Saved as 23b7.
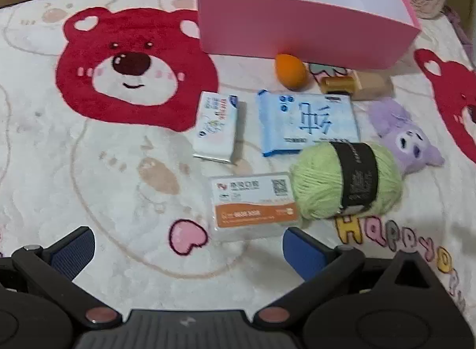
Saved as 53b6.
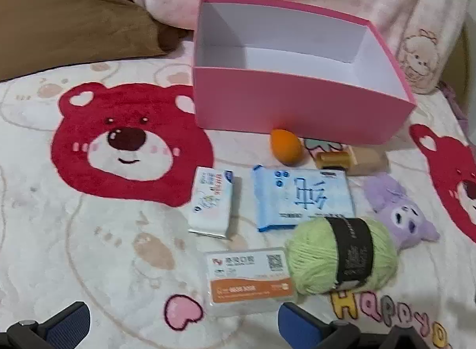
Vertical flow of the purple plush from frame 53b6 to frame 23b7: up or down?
Up

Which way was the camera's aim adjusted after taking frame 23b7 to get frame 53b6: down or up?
Up

